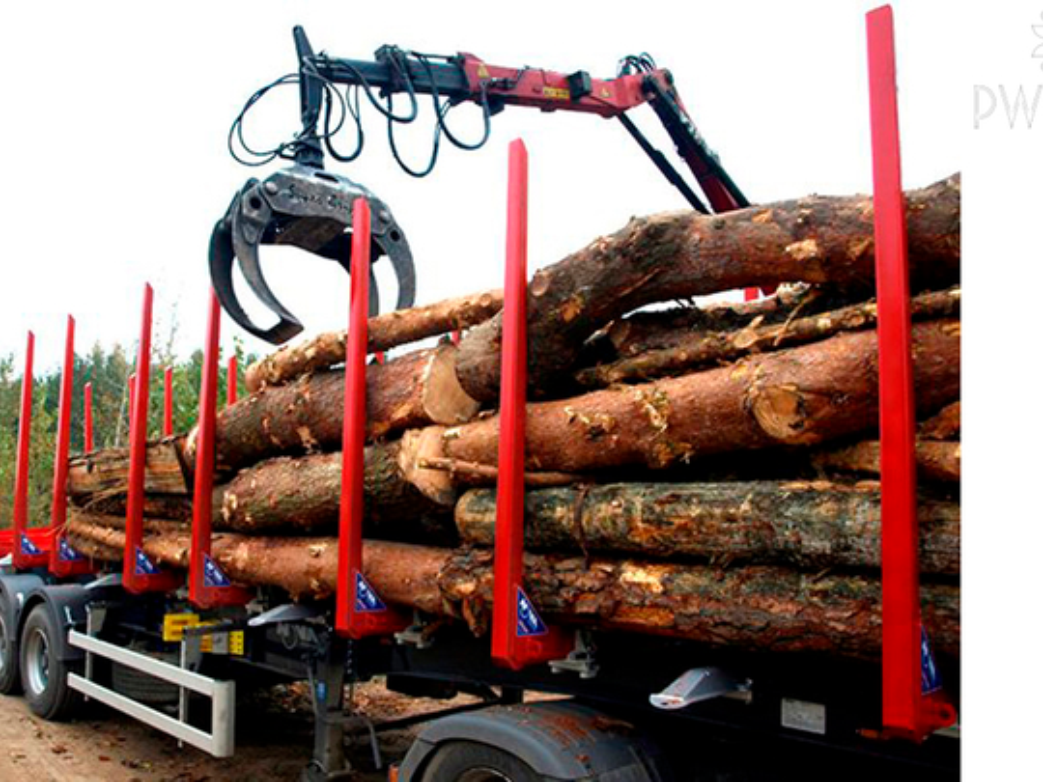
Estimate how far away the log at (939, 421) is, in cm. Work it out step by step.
Endpoints: (917, 426), (961, 426)
Physical span ~ 11.4 cm
Span in pixels = 961 - 917 = 44 px
Focal length ~ 980 px
Distance from the camera = focal length * physical span / span in pixels = 980 * 11.4 / 44 = 253.9 cm
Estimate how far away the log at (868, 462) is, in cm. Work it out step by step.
Endpoints: (812, 457), (960, 469)
Physical span ~ 38.5 cm
Span in pixels = sqrt((960 - 812)**2 + (469 - 457)**2) = 148 px
Distance from the camera = focal length * physical span / span in pixels = 980 * 38.5 / 148 = 254.9 cm
